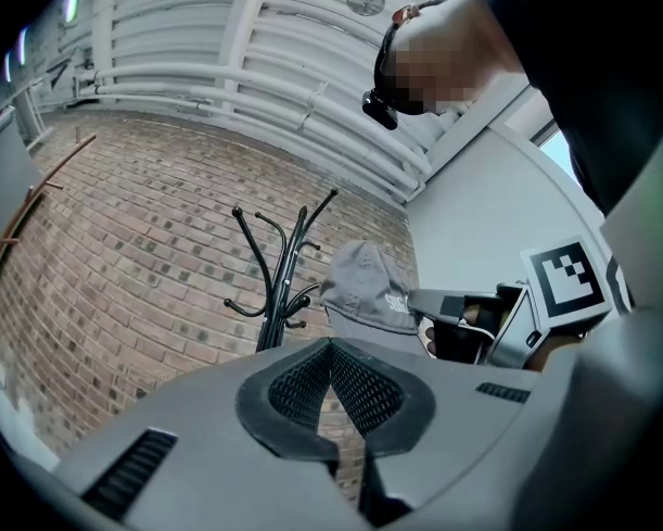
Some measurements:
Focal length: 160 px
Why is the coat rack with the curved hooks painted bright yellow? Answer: It isn't yellow; the coat rack is black.
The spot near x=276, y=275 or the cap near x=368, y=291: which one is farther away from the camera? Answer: The spot near x=276, y=275.
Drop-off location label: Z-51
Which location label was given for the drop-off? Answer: Z-51
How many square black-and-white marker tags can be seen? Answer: There is one square black-and-white marker tag.
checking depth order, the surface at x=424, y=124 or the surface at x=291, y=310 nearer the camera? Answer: The surface at x=291, y=310.
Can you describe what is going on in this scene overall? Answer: A gripper with two dark, textured pads is in the foreground, facing a black coat rack and a grey cap near a brick surface. White pipes and ribbed panels run along the top, and someone's arm reaches in from the upper right. A device with a black-and-white square marker sits on the right side.
